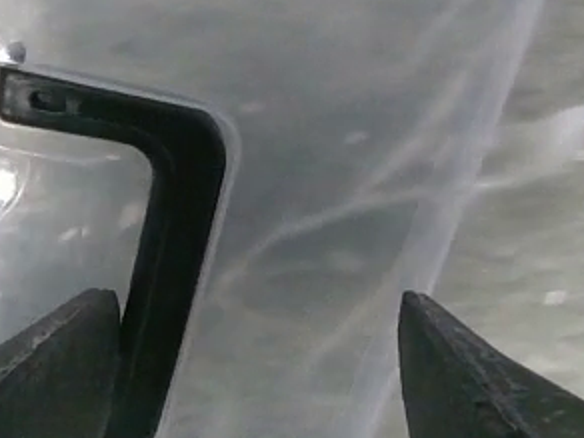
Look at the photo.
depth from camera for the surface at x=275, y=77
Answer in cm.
15cm

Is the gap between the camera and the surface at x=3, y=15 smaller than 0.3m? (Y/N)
Y

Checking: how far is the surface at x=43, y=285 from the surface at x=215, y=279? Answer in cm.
4cm

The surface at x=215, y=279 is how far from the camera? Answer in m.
0.17m

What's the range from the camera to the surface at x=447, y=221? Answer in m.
0.17m

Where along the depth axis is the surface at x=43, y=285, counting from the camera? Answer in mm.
167mm

